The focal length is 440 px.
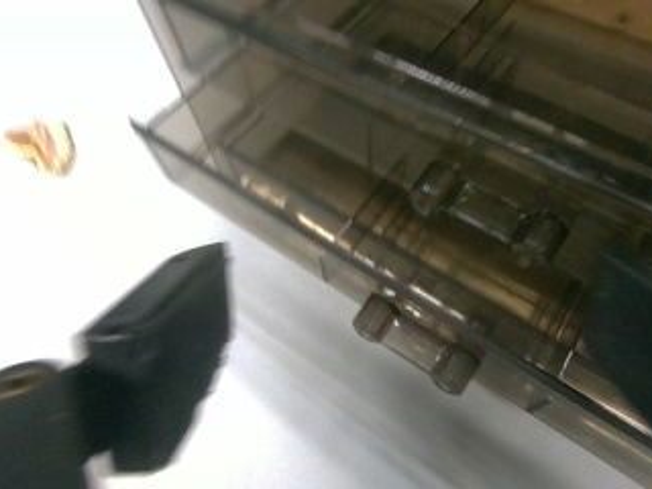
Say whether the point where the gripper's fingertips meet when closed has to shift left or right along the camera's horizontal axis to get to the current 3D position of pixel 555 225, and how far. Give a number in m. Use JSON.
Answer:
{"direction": "right", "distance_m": 0.032}

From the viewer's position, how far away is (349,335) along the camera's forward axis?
0.176 meters

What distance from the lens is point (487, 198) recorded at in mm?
100

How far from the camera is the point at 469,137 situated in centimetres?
9.3

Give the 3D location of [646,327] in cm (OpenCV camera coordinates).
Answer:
(5.0, 1.3, 6.5)

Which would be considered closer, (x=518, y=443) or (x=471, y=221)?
(x=471, y=221)

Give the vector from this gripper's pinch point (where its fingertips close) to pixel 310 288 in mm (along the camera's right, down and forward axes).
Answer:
(-24, 12, 76)

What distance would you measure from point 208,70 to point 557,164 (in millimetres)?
107

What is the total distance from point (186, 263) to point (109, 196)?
6.23 inches

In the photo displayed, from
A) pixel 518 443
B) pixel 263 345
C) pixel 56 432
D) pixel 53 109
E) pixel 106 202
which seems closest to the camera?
pixel 56 432

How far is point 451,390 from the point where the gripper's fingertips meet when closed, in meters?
0.036

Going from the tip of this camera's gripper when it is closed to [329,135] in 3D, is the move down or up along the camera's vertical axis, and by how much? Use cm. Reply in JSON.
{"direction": "up", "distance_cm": 3.8}

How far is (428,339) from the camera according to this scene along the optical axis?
11.9cm

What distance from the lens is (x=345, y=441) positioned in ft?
0.519

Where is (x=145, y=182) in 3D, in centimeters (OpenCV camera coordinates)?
(-8.7, -3.0, 22.3)

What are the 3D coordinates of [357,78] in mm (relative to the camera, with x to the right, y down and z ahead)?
(7, -39, 102)

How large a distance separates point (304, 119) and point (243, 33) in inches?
1.06

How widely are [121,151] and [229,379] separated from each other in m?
0.135

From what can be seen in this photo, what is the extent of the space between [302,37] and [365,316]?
7.5 cm

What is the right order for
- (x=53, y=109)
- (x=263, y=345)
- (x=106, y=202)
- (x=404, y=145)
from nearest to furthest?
(x=404, y=145), (x=263, y=345), (x=106, y=202), (x=53, y=109)

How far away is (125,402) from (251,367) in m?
0.111

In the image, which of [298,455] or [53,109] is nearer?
[298,455]

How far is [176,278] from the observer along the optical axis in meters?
0.081

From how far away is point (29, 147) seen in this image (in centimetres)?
23.3

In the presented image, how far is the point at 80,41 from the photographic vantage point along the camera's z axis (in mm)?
282

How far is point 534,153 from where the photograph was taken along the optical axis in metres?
0.086

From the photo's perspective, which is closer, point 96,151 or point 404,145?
point 404,145
